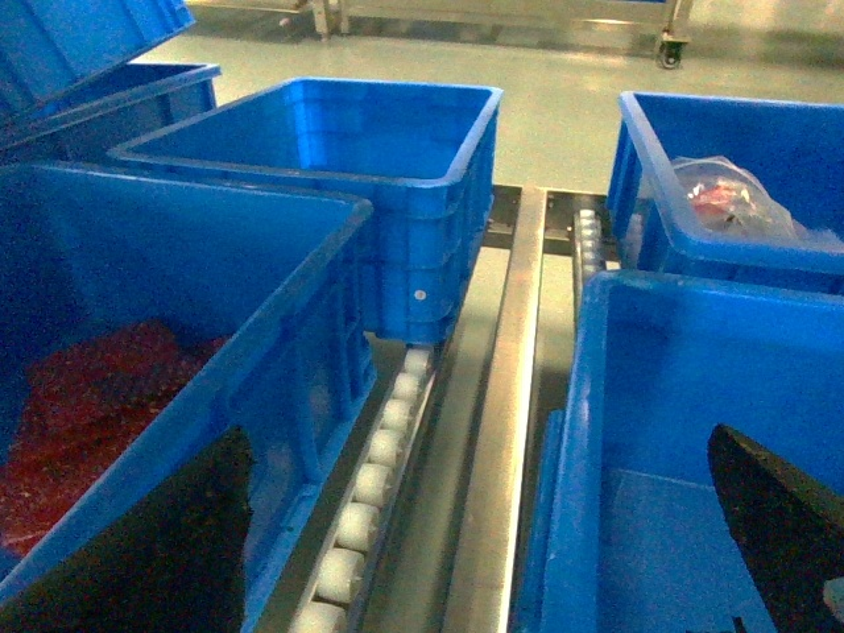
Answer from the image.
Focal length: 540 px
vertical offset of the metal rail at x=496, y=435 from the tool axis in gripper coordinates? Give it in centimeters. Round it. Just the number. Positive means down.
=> 21
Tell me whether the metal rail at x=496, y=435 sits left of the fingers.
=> nope
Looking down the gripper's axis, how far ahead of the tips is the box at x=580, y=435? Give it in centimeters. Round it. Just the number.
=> 9
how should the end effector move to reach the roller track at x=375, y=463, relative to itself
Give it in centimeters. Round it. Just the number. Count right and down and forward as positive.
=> (-5, 24, 23)
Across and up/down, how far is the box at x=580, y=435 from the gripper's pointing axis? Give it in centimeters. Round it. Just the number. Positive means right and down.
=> (5, 7)
